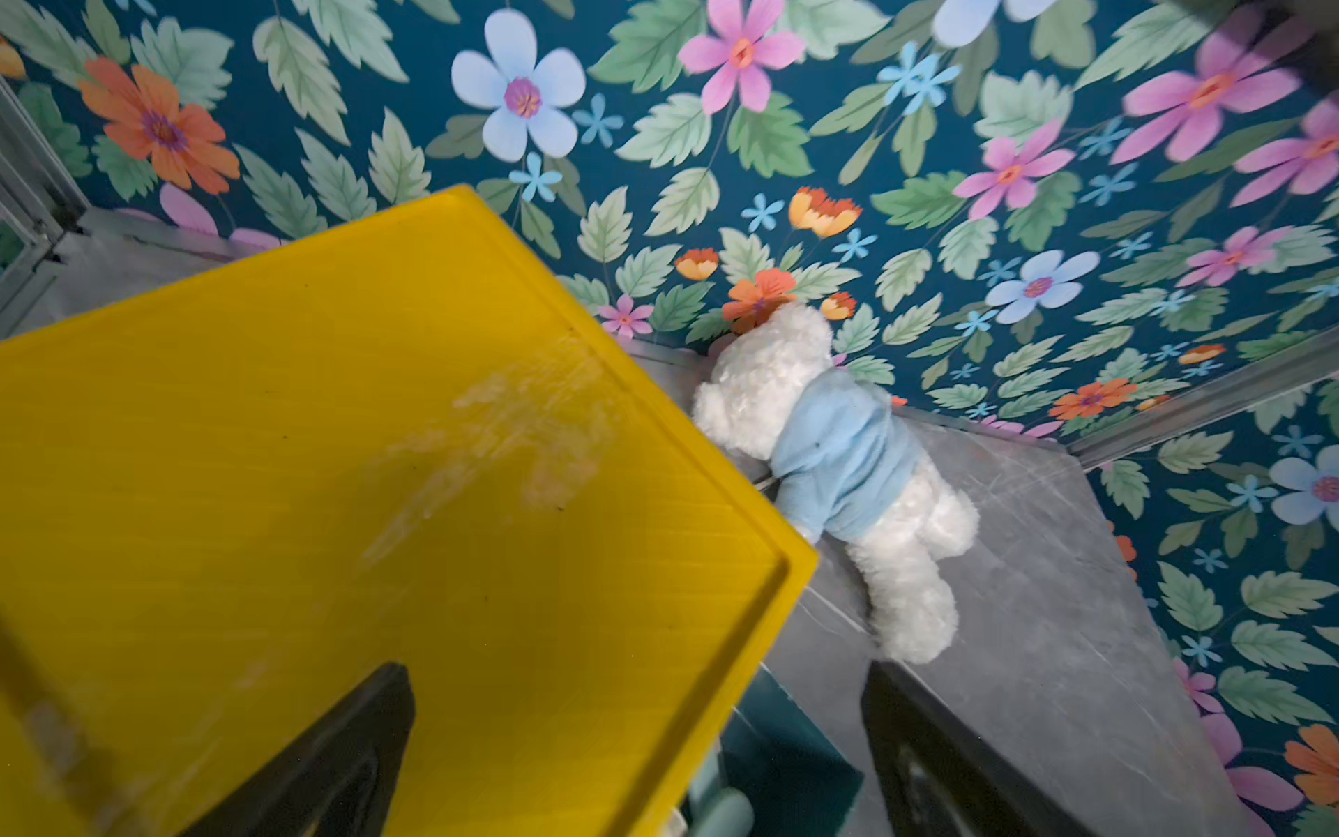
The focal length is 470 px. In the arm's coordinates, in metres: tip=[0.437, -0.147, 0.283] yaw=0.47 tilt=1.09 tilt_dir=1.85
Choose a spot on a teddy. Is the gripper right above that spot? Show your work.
Teddy: at (783, 408)
Going straight down, the gripper lands at: (596, 703)
Error right in the picture ~ 0.185 m
Error up in the picture ~ 0.218 m
Picture right, in the arm's axes = (cos(yaw), sin(yaw)) = (cos(0.47), sin(0.47)) = (0.892, 0.453)
Picture up, in the arm's axes = (-sin(yaw), cos(yaw)) = (-0.453, 0.892)
Move = error right * picture right + error up * picture up = 0.185 * (0.892, 0.453) + 0.218 * (-0.453, 0.892) = (0.066, 0.278) m
Target = tip + move = (0.437, -0.147) + (0.066, 0.278) = (0.503, 0.131) m
Distance to move = sqrt(0.066**2 + 0.278**2) = 0.286 m
Lined up (within 0.02 m)? 0.286 >= 0.02, so no
